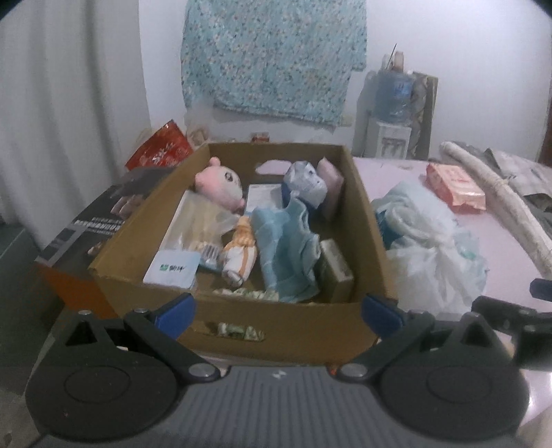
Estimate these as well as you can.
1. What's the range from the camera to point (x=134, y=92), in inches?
54.1 in
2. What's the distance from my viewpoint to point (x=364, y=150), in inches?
73.4 in
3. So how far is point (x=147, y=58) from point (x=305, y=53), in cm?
112.2 cm
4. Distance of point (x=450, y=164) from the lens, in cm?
64.6 cm
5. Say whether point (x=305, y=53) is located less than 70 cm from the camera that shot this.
nope
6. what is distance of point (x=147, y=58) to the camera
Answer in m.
1.287 m
